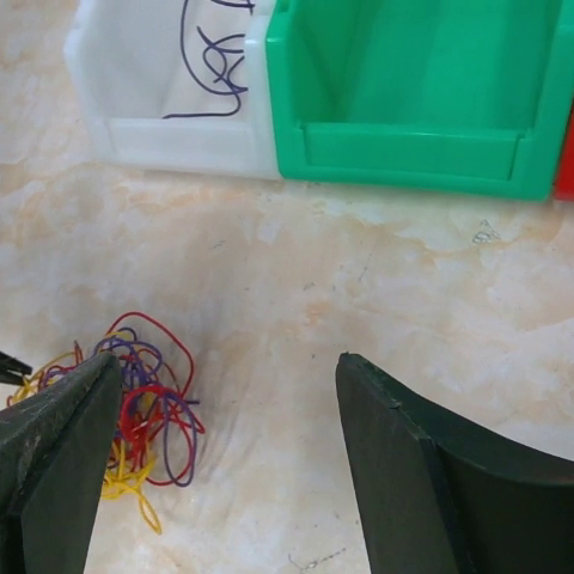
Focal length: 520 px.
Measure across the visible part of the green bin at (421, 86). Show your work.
True span ≈ 11.9 cm
Opposite edges: (272, 99), (572, 99)
Span in the image = 572 - 272 = 300 px
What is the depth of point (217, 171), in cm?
28.1
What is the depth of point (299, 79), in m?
0.237
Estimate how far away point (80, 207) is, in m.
0.351
